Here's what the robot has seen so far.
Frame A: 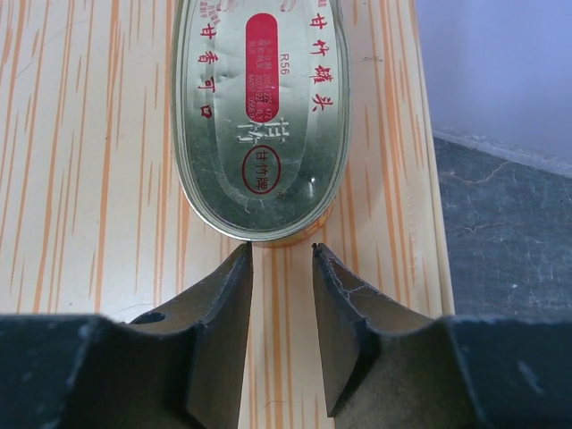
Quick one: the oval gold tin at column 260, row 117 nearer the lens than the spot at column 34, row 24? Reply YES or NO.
YES

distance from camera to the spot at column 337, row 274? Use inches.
4.2 inches

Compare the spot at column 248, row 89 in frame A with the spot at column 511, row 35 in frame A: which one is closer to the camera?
the spot at column 248, row 89 in frame A

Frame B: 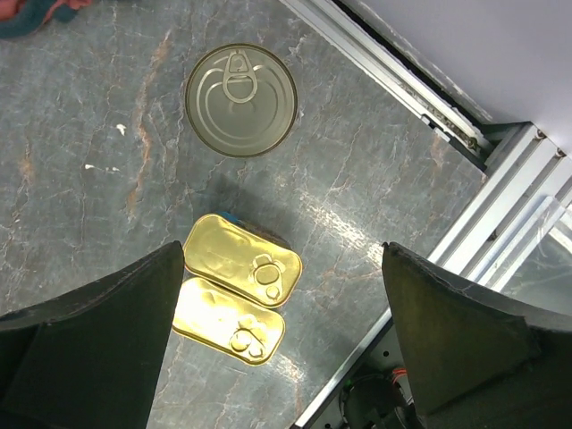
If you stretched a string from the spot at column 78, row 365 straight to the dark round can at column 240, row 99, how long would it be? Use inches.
7.5 inches

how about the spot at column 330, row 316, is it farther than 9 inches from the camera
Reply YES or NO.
YES

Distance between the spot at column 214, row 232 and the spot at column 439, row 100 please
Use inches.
11.6 inches

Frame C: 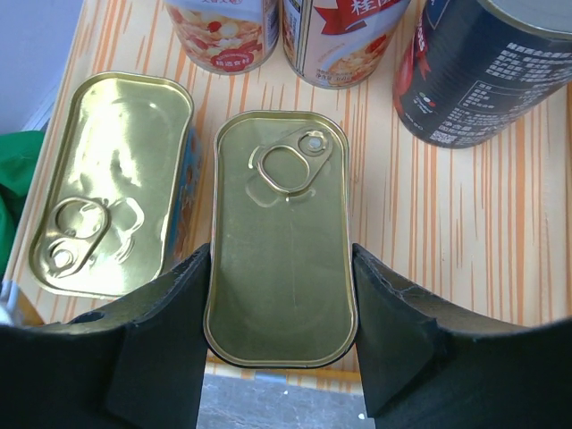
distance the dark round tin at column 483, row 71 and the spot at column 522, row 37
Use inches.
0.9 inches

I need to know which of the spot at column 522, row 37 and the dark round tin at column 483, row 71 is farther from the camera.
the dark round tin at column 483, row 71

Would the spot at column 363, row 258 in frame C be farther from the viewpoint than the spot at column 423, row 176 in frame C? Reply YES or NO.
NO

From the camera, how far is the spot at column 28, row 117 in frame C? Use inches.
23.2 inches

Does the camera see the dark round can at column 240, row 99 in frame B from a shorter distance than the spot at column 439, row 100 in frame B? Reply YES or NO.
YES

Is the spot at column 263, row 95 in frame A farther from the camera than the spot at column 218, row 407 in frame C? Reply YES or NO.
NO

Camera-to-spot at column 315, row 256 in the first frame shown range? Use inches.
5.1 inches

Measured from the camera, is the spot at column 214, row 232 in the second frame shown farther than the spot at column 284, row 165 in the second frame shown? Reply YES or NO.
NO

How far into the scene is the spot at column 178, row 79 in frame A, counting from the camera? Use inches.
5.2 inches

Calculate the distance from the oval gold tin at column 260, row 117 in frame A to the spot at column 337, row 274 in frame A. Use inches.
2.5 inches

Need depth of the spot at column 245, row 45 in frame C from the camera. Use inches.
7.6 inches

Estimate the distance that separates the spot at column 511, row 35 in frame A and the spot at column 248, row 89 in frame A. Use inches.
12.2 inches

